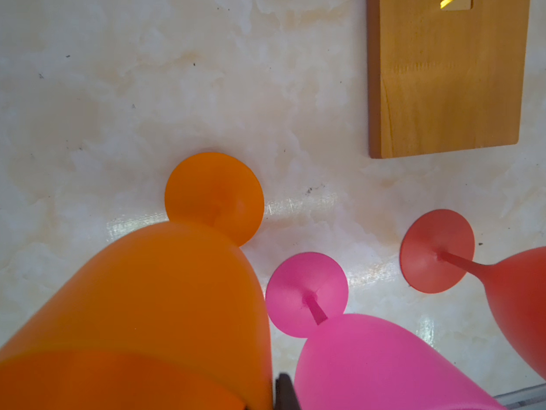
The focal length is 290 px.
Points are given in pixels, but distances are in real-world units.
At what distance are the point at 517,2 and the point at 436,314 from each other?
24.6 cm

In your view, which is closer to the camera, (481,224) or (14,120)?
(14,120)

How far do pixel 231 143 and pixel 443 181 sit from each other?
0.187 meters

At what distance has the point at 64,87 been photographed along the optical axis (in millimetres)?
206

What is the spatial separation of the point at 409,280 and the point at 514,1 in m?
0.216

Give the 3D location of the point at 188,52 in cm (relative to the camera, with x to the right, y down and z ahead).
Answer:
(-6.1, -10.1, 21.6)

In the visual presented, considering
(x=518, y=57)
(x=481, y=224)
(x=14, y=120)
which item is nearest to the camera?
(x=14, y=120)

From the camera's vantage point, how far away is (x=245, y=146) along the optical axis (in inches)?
9.07

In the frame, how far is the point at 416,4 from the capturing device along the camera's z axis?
8.48 inches

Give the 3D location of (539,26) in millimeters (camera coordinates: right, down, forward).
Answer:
(222, -138, 256)

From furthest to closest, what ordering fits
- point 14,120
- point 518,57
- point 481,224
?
point 481,224, point 518,57, point 14,120

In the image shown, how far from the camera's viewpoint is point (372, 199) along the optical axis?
253mm

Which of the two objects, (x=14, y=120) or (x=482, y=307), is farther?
(x=482, y=307)

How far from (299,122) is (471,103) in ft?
0.441

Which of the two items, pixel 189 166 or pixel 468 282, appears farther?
pixel 468 282

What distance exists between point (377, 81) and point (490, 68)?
3.56 inches

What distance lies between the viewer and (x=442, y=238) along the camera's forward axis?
267mm

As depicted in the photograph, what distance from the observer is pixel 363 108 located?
24.1 centimetres

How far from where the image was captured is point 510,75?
235 millimetres

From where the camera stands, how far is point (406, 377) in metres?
0.104

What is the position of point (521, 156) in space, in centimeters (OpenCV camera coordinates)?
(22.5, -4.0, 27.0)

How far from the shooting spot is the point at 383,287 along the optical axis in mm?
267

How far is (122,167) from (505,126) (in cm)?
30.1
